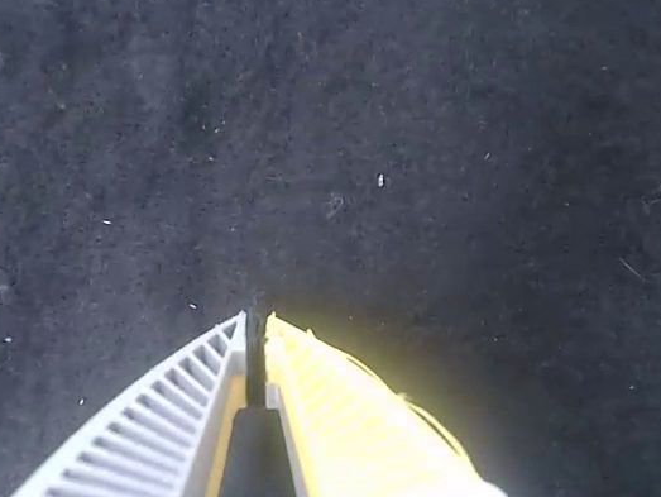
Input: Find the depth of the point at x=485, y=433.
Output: 14.5cm
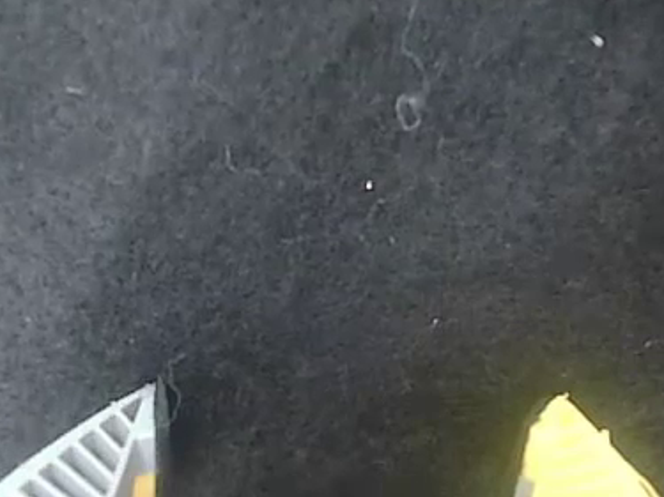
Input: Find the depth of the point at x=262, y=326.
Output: 12.4cm
